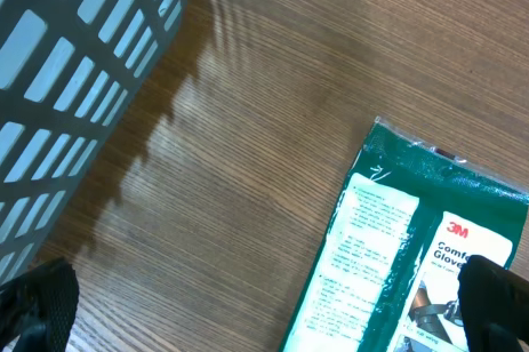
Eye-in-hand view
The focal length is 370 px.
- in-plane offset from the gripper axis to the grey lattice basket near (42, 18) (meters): 0.075 to the left and 0.057 up
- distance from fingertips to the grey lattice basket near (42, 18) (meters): 0.110
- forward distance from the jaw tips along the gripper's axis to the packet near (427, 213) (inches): 5.9
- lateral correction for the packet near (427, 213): right
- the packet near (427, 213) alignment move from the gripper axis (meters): 0.114 to the right and 0.089 down
